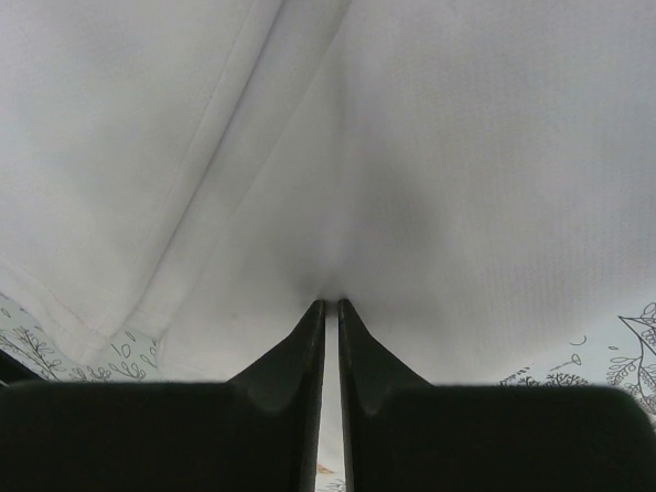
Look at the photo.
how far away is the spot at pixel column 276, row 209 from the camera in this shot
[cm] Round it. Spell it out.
thirteen centimetres
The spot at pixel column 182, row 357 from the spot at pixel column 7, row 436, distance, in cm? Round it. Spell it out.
seventeen centimetres
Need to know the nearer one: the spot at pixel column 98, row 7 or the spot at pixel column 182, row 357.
the spot at pixel column 98, row 7
